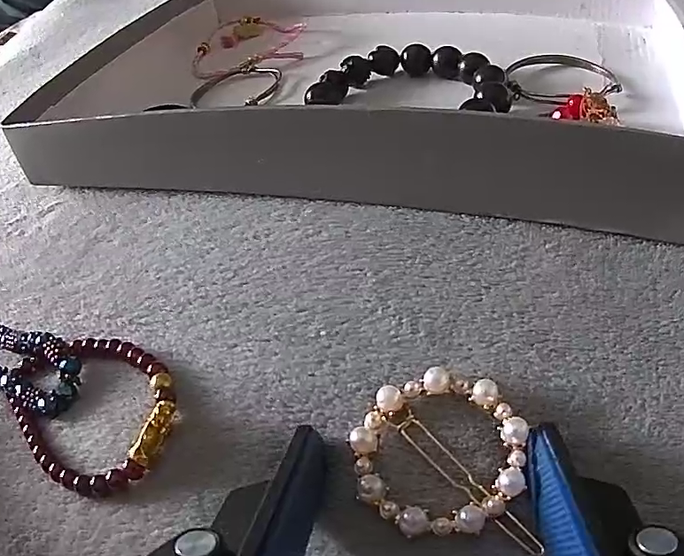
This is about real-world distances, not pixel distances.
Please determine how far apart the point at (168,396) and the point at (216,438) are.
0.7 inches
Please determine whether the point at (387,398) is closer to the camera than the point at (655,489).
(a) No (b) Yes
a
Is the point at (587,522) nearer to the point the photo was taken from than the point at (516,318)?
(a) Yes (b) No
a
How far into the scene is the point at (216,438), counting from the camera?
(a) 9.6 inches (b) 18.6 inches (c) 5.0 inches
c
